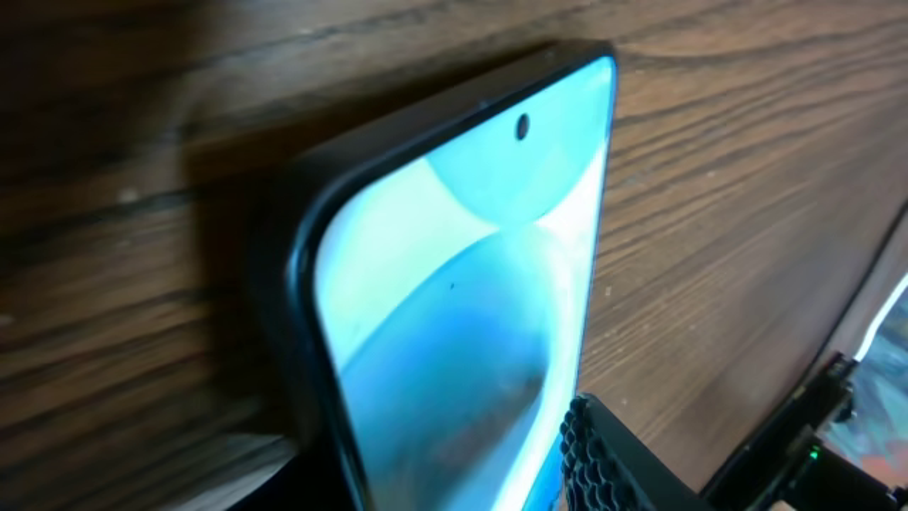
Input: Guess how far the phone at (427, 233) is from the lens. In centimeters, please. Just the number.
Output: 5.6
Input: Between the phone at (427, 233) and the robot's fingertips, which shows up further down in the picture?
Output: the robot's fingertips
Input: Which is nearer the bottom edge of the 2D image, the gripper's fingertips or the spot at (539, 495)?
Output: the spot at (539, 495)
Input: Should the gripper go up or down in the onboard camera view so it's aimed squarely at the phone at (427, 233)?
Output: up
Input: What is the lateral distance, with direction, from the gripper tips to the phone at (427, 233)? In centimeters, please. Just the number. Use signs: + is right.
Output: -0.2
